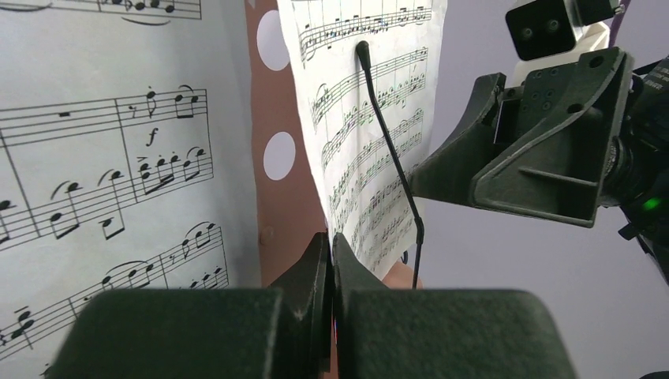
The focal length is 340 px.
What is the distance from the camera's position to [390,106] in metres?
0.211

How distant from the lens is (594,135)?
0.189 m

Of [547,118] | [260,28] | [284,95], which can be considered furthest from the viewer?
[547,118]

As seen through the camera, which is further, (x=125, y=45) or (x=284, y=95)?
(x=284, y=95)

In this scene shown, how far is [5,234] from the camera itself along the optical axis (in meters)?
0.069

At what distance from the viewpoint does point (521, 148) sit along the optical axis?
0.591 feet

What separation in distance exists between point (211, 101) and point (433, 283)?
33.64 inches

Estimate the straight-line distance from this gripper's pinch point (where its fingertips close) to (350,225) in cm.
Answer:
3.7

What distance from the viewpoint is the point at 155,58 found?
84mm

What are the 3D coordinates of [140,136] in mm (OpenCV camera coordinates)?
(-50, -15, 87)

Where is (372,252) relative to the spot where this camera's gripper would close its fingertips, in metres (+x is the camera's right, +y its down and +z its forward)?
(0.027, 0.022, 0.085)

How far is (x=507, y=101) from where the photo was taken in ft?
0.781

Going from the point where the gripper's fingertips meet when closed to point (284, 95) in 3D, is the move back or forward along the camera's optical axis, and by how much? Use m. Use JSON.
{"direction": "back", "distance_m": 0.018}

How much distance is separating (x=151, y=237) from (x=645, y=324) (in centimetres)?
85.0

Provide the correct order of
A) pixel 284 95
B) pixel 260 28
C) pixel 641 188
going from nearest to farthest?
pixel 260 28
pixel 284 95
pixel 641 188

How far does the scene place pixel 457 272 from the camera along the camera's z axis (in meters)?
0.818

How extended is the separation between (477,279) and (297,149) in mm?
767

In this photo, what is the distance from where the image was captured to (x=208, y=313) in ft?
0.106

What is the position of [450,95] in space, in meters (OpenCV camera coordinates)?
(0.234, -0.200, 0.694)

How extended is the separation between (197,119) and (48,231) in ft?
0.149

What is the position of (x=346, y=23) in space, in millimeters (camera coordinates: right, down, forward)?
(5, -77, 152)

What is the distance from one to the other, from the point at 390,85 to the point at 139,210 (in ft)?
0.517

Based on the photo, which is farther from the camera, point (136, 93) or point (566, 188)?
point (566, 188)

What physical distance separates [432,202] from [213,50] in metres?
0.765

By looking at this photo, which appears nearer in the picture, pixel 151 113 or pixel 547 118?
pixel 151 113

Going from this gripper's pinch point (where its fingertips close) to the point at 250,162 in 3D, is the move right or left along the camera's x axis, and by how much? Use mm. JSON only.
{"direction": "left", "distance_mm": 29}

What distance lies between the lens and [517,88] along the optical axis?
24.1cm
